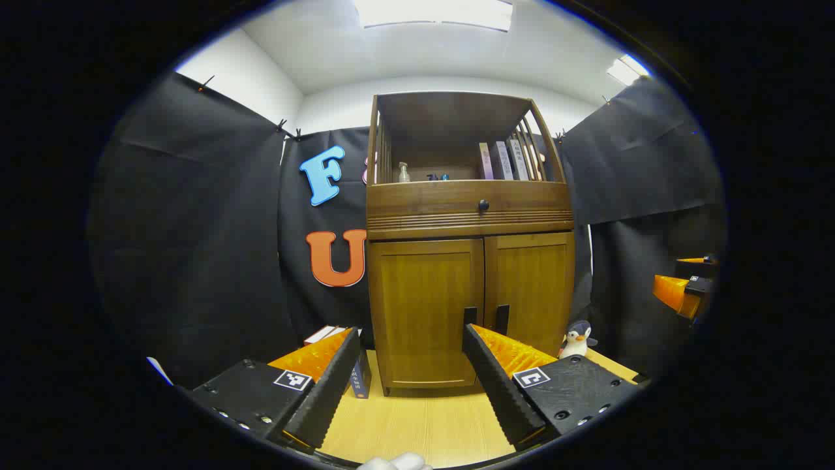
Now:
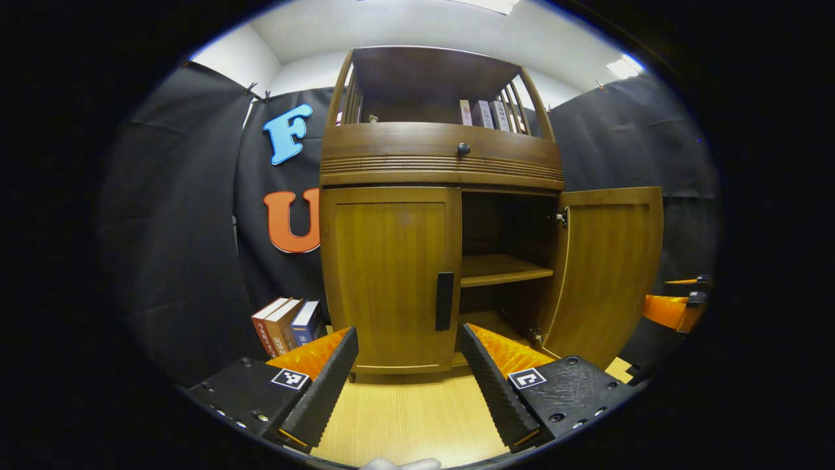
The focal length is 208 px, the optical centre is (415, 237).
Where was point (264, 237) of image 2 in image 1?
[307, 272]
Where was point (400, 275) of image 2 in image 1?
[434, 310]
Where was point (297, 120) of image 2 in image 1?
[332, 162]
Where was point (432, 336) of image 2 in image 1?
[459, 357]
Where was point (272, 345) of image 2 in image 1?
hidden
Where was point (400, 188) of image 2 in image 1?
[433, 242]
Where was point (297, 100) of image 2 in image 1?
[328, 140]
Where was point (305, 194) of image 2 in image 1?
[345, 235]
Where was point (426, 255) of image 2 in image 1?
[456, 294]
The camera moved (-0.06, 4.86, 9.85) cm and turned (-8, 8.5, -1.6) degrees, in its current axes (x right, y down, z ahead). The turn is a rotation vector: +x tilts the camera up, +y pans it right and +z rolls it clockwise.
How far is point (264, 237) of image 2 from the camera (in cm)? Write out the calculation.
In image 1: (307, 272)
Lens distortion: too large to triangulate
Depth ≈ 75.2 cm
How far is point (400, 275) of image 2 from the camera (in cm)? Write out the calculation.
In image 1: (434, 310)
Lens distortion: too large to triangulate
Depth ≈ 39.6 cm
